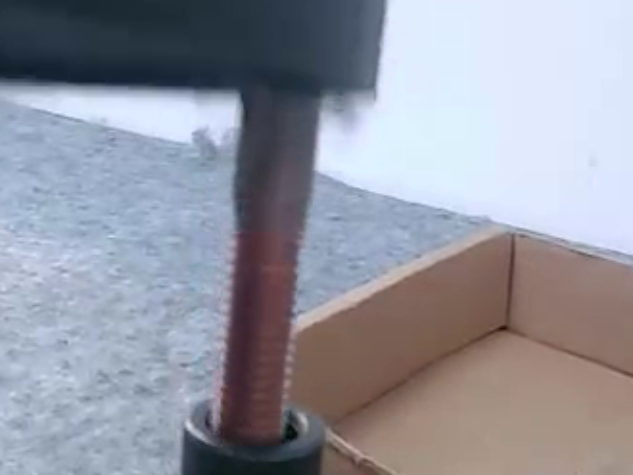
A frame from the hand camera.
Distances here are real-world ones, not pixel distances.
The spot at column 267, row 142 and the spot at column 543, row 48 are 391 mm apart.
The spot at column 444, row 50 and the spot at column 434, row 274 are 223 mm apart.
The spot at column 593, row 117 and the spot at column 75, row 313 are 282 mm apart.
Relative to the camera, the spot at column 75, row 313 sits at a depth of 336 mm.
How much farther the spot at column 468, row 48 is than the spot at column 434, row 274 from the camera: 181 mm.
